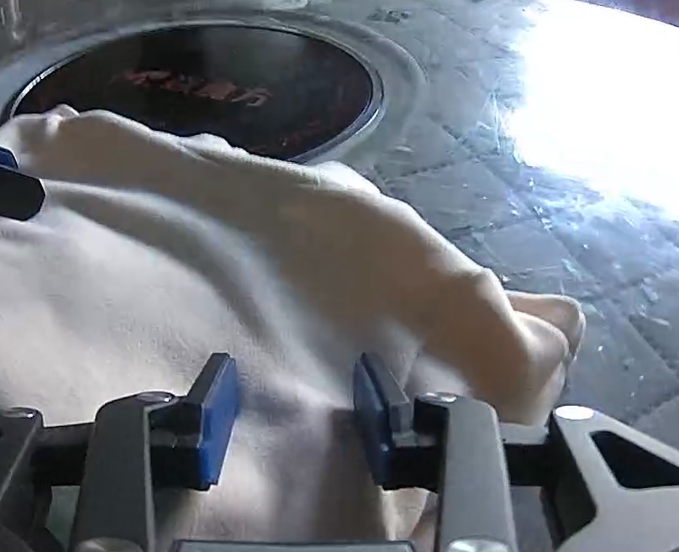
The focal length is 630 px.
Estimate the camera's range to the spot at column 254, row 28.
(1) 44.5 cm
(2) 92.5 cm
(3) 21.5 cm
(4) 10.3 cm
1
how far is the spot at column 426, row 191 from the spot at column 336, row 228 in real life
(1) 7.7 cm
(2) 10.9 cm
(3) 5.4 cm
1
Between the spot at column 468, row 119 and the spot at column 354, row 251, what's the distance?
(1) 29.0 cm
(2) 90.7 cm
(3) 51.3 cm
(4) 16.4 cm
4
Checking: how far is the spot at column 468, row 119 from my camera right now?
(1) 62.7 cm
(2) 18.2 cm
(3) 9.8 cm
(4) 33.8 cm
4
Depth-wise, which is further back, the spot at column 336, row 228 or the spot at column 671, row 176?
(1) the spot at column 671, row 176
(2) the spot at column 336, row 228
1
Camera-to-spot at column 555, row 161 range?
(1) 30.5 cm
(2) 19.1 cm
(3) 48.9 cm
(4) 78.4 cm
1
